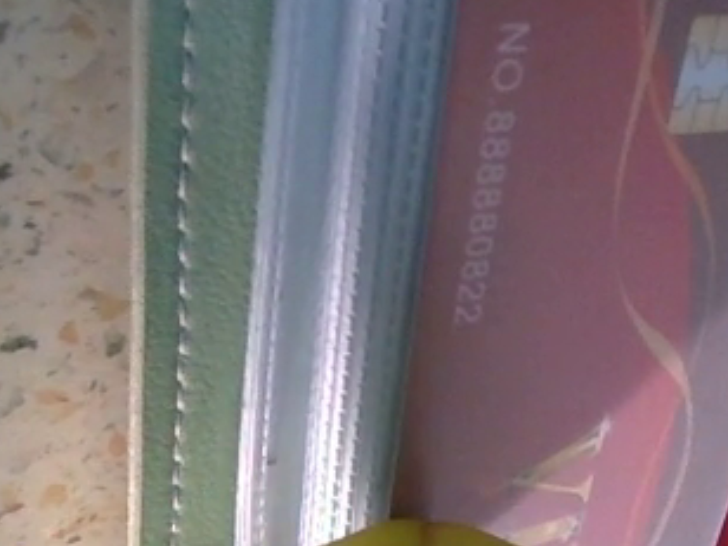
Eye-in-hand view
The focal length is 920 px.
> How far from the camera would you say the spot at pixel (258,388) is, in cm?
About 9.0 cm from the camera.
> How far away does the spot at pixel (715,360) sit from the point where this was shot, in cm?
Roughly 10.0 cm.
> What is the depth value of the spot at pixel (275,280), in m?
0.085 m or so.
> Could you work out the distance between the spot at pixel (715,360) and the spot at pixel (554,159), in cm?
About 3.6 cm, straight-line.
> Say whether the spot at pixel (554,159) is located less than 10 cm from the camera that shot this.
yes
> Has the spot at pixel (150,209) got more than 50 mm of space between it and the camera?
yes
